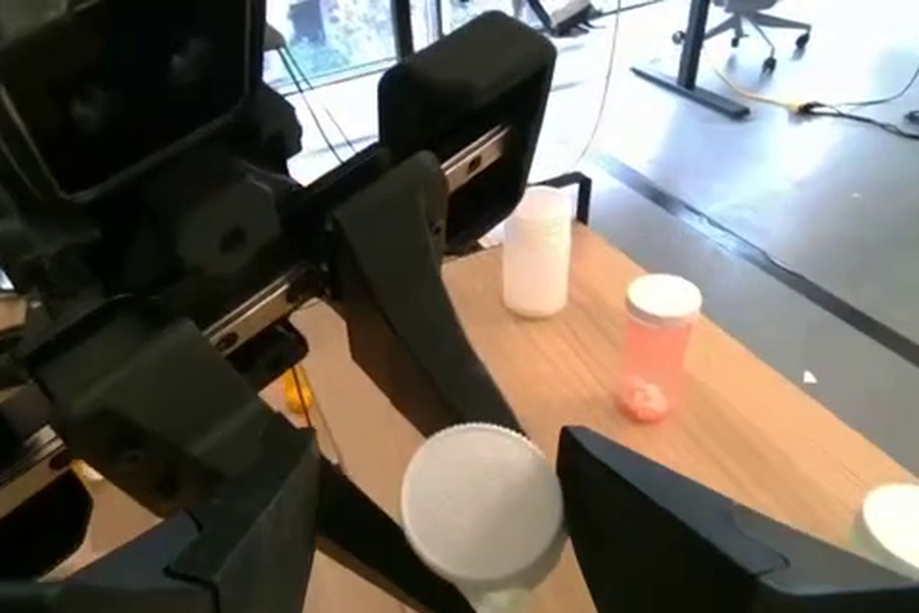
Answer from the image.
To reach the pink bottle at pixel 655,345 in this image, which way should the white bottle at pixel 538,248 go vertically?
Down.
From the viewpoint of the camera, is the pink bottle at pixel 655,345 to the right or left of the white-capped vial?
Right.
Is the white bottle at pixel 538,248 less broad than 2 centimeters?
No.
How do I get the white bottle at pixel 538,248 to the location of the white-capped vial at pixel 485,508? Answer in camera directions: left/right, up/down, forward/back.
5.7 centimeters to the left, 7.4 centimeters down and 20.4 centimeters back.
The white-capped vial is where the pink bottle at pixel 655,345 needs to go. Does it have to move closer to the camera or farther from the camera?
Closer.
